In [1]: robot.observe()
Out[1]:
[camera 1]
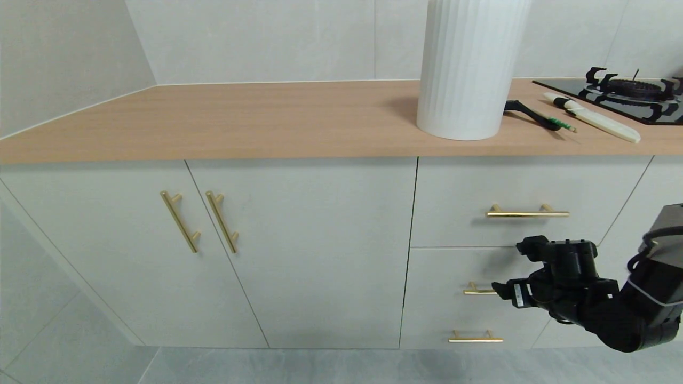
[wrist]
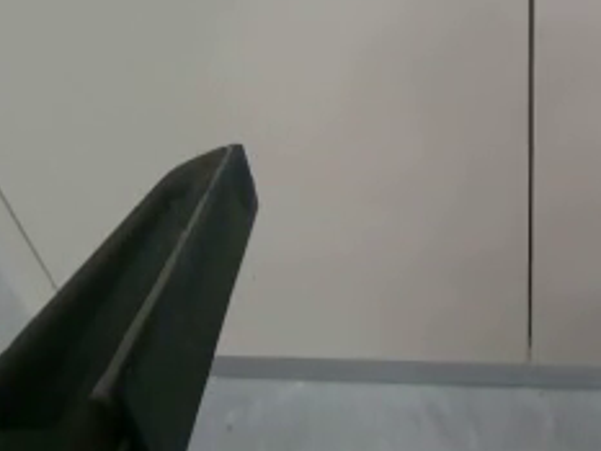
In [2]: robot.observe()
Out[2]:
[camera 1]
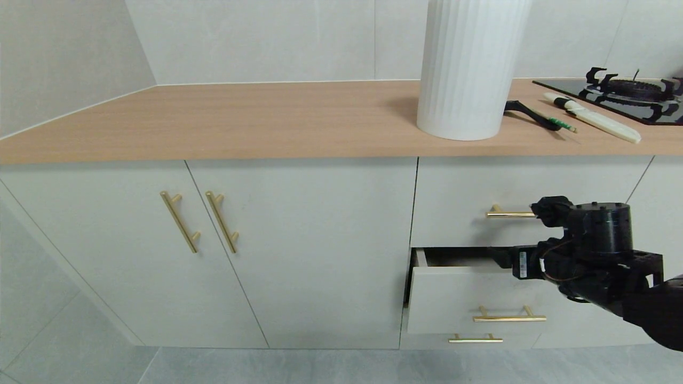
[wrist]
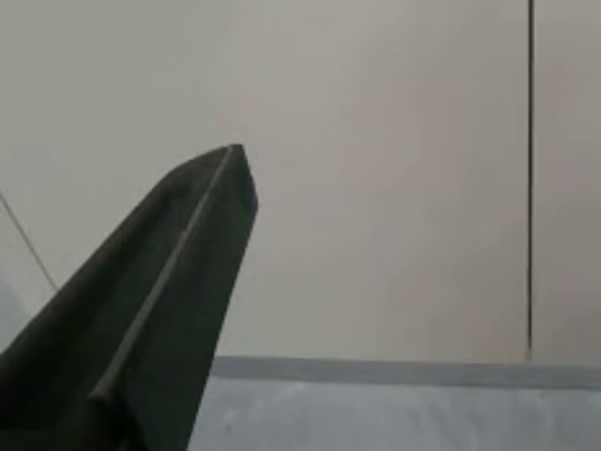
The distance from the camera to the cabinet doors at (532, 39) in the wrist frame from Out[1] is 47.5 centimetres.
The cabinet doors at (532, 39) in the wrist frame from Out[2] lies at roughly 47.6 centimetres from the camera.
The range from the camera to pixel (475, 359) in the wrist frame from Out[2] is 69.8 centimetres.
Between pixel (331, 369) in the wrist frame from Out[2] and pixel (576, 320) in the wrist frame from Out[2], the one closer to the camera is pixel (576, 320) in the wrist frame from Out[2].
